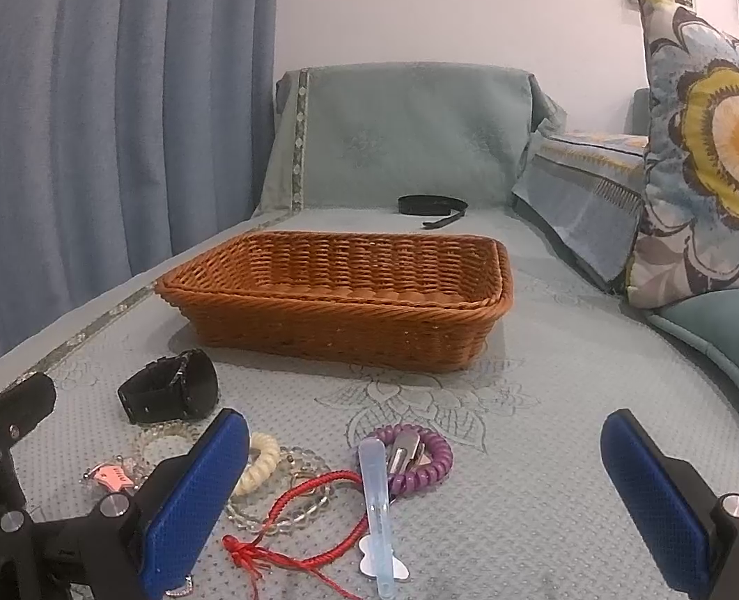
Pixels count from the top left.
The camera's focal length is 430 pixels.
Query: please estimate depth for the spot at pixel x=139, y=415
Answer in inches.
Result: Roughly 10.0in from the viewpoint.
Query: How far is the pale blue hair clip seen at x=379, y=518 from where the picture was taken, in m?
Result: I'd say 0.185m.
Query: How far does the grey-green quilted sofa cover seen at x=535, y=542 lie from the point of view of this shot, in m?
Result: Roughly 0.165m.
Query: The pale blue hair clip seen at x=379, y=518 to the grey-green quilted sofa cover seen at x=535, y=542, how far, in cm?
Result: roughly 7.5cm
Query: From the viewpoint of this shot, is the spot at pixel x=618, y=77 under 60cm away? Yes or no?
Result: No.
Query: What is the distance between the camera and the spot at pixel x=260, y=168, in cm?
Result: I'd estimate 133.8cm.
